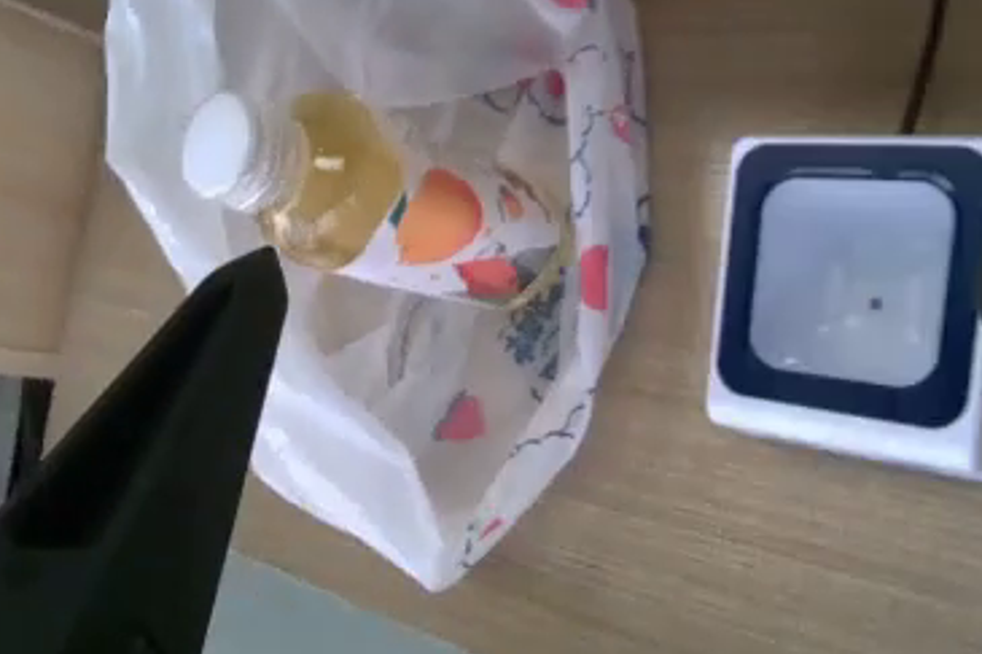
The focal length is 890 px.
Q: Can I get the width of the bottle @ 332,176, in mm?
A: I'd put it at 56 mm.
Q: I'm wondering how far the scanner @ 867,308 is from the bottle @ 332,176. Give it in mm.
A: Estimated: 192 mm.
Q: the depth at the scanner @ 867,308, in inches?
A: Around 11.3 in.
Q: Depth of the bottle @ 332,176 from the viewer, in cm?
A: About 32.0 cm.
